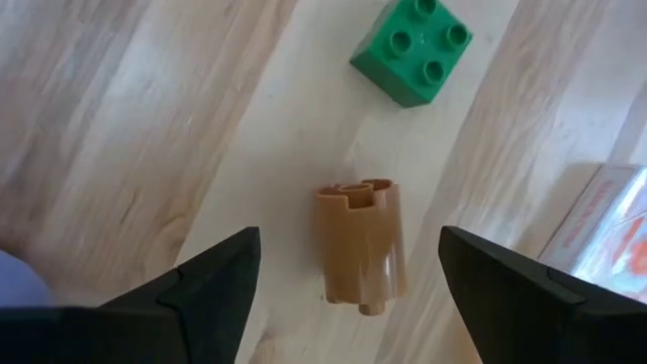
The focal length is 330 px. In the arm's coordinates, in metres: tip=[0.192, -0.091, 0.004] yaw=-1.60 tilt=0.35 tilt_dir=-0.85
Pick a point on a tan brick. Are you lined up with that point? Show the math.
Tan brick: pixel (361, 243)
Going straight down, the gripper lands at: (355, 242)
Gap right in the image ≈ 0.000 m
Gap up in the image ≈ 0.001 m
Image right, in the arm's axes = (cos(yaw), sin(yaw)) = (cos(-1.60), sin(-1.60)) = (-0.029, -1.000)
Image up, in the arm's axes = (-sin(yaw), cos(yaw)) = (1.000, -0.029)
Move = gap right * image right + gap up * image up = 0.000 * (-0.029, -1.000) + 0.001 * (1.000, -0.029) = (0.001, 0.000) m
New position = tip + move = (0.192, -0.091) + (0.001, 0.000) = (0.193, -0.091) m
Length of the move = sqrt(0.001^2 + 0.000^2) = 0.001 m
Lined up (within 0.02 m)? 0.001 < 0.02, so yes
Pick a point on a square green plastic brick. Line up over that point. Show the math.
Square green plastic brick: pixel (413, 49)
Going straight down, the gripper lands at: (355, 242)
Gap right in the image ≈ 0.020 m
Gap up in the image ≈ 0.064 m
Image right, in the arm's axes = (cos(yaw), sin(yaw)) = (cos(-1.60), sin(-1.60)) = (-0.029, -1.000)
Image up, in the arm's axes = (-sin(yaw), cos(yaw)) = (1.000, -0.029)
Move = gap right * image right + gap up * image up = 0.020 * (-0.029, -1.000) + 0.064 * (1.000, -0.029) = (0.063, -0.022) m
New position = tip + move = (0.192, -0.091) + (0.063, -0.022) = (0.255, -0.113) m
Length of the move = sqrt(0.063^2 + (-0.022)^2) = 0.067 m
Lined up to begin with (within 0.02 m)? 0.067 >= 0.02, so no
